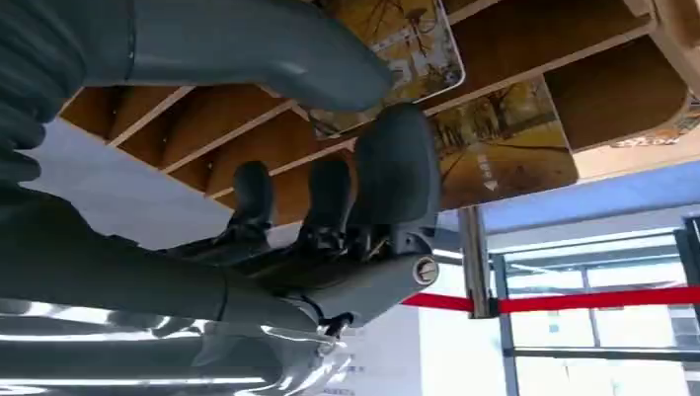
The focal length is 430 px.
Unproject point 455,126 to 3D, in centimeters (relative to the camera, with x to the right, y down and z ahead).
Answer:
(4.3, -2.9, 17.4)

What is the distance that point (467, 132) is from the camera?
17.1 cm

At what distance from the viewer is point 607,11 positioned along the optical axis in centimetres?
12.5

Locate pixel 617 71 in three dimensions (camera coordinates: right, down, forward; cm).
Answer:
(9.6, -4.6, 14.9)

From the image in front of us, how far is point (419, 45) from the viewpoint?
131 millimetres

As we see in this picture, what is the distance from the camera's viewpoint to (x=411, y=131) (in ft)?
0.397

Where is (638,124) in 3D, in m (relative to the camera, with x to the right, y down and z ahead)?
(0.098, -0.025, 0.140)

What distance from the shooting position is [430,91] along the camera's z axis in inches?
5.08

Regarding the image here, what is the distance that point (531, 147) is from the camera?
0.514 feet

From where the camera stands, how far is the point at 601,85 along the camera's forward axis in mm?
152

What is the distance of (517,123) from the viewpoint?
0.521ft

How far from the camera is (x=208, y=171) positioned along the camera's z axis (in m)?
0.243
